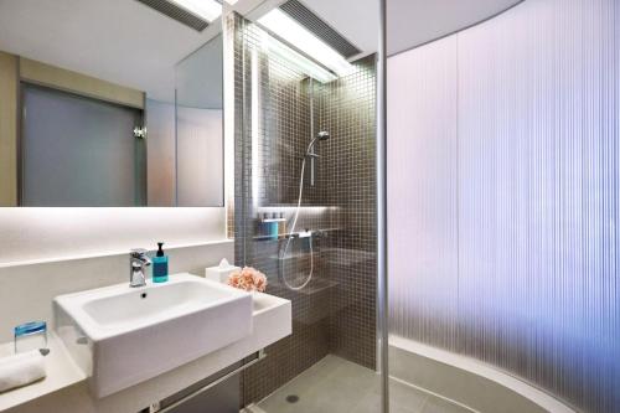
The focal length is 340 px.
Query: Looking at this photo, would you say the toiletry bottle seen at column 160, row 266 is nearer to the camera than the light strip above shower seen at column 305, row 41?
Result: Yes
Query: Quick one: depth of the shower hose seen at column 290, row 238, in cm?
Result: Somewhere near 195.6 cm.
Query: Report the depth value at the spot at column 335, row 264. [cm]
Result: Somewhere near 202.0 cm.
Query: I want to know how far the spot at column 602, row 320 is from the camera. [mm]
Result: Looks like 1414 mm.
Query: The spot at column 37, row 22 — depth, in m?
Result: 1.249 m.
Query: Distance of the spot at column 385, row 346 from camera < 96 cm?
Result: No
